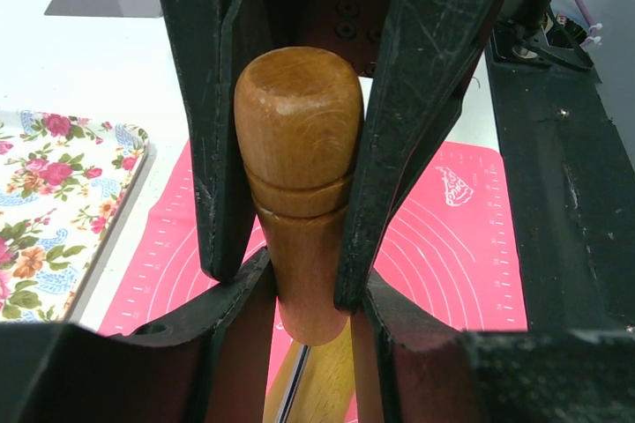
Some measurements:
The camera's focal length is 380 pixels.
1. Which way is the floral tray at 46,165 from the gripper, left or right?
left
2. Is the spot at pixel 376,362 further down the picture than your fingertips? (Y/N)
Y
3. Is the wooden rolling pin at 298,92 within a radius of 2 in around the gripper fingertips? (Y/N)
N
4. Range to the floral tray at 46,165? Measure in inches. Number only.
12.9
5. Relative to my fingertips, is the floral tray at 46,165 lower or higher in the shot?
higher
